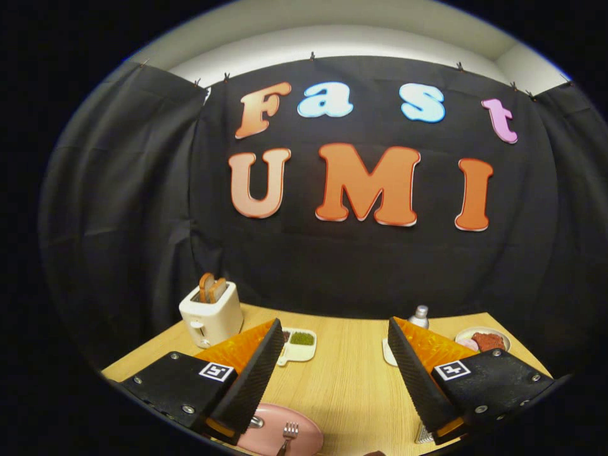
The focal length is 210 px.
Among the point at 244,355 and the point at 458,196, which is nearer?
the point at 244,355

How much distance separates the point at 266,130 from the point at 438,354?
3.100ft

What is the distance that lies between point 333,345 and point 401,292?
14.39 inches

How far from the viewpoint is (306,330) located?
585mm

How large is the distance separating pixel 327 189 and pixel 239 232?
451 millimetres

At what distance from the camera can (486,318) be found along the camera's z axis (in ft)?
1.573

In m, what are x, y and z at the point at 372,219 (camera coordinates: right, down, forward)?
(0.239, -0.036, 0.706)

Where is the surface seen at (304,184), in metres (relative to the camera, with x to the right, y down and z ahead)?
(0.000, -0.187, 0.769)

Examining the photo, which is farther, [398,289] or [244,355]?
[398,289]

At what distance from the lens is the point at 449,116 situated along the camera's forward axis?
538 millimetres

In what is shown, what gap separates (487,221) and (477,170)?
0.752 ft

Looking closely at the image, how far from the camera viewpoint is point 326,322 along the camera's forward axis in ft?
2.197

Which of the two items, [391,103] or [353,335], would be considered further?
[391,103]

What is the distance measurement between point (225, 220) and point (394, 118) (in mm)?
871

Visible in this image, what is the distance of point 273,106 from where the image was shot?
767 mm

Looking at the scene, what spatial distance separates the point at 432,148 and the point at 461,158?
4.79 inches

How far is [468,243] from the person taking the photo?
0.590 m

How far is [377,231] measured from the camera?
70.5 cm

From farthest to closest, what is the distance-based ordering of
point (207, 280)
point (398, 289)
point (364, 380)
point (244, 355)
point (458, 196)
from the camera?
point (398, 289) > point (458, 196) > point (207, 280) > point (364, 380) > point (244, 355)

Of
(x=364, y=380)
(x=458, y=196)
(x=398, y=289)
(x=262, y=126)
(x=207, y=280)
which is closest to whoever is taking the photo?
(x=364, y=380)

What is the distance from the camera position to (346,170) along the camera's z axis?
70.7 centimetres

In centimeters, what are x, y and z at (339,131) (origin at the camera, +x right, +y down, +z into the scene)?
(11.7, -41.8, 69.5)

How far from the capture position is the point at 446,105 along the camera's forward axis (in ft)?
1.750
